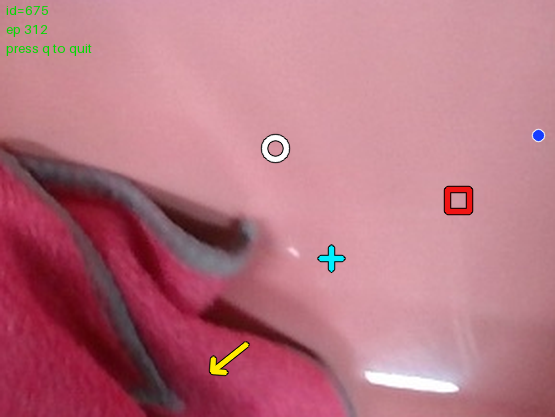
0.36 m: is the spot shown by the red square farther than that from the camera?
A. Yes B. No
B

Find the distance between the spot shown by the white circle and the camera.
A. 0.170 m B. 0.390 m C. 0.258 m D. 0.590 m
A

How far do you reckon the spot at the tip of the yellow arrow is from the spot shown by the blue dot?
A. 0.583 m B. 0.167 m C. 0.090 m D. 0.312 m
C

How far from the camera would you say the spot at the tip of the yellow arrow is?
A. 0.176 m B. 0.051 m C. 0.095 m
A

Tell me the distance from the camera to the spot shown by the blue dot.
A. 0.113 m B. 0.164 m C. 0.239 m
B

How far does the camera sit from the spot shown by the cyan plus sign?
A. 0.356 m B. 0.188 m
B

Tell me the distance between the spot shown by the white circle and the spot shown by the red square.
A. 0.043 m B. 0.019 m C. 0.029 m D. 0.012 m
A

